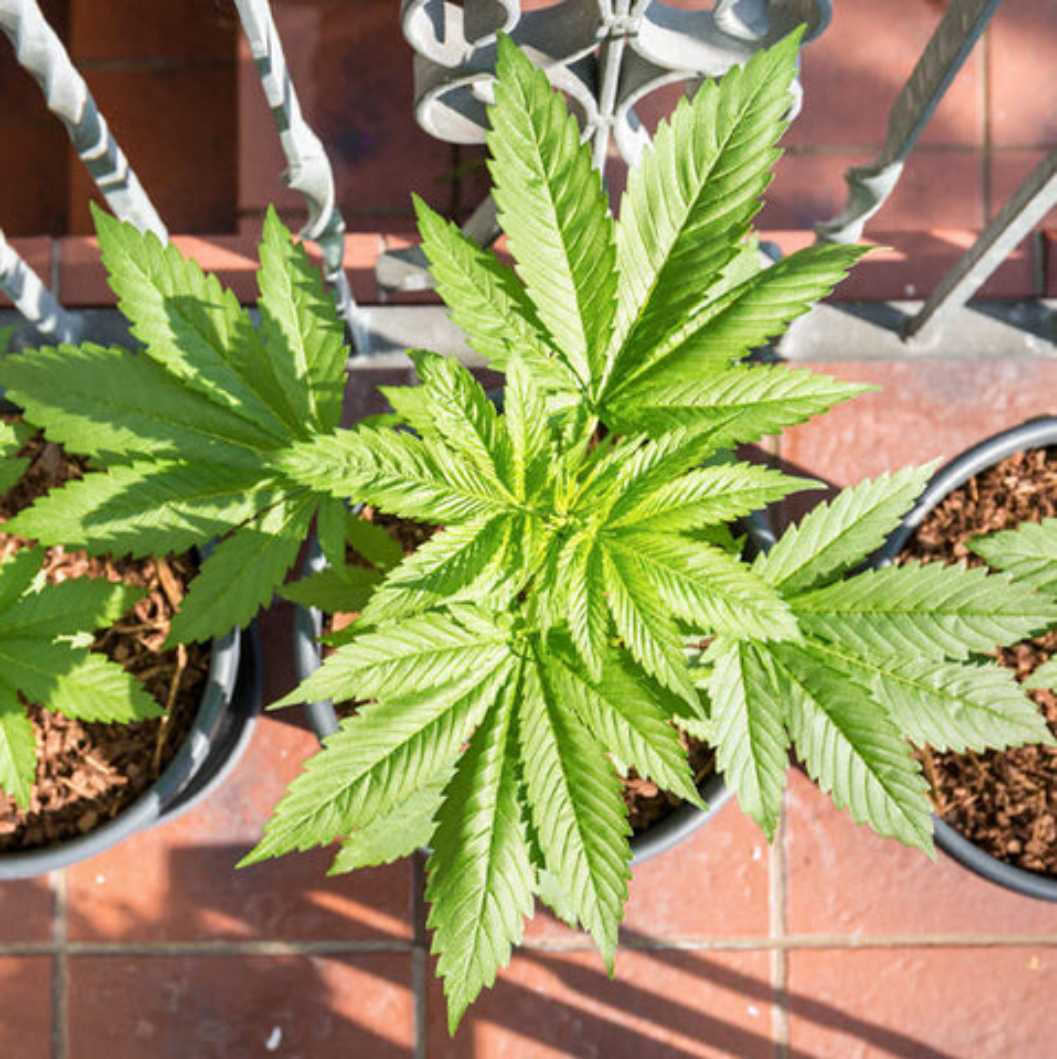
Query: What's the camera depth reading for the black plastic plant pot at (643, 839)? (Unit: inches) Digits only.
Result: 34.8
Query: the young cannabis plant at (625, 550) further than 20in from cam
Result: Yep
Query: Depth estimate for the spot at pixel (824, 482), please. (Unit: inches) Digits only.
Result: 39.7
Query: I'm wondering how far the young cannabis plant at (625, 550) is from the black plastic plant pot at (643, 839). (Unit: inches) Digits only.
Result: 10.2
Query: Find the real distance, not the image one, between the serrated leaf at (554, 215) and the terracotta floor tile at (223, 892). (Unit: inches) Digits only.
Result: 19.5
Query: The serrated leaf at (554, 215): more than 10in from the lens or not?
Result: Yep
Query: What's the range from the camera to the terracotta floor tile at (223, 892)? (Unit: inches) Digits only.
Result: 39.2
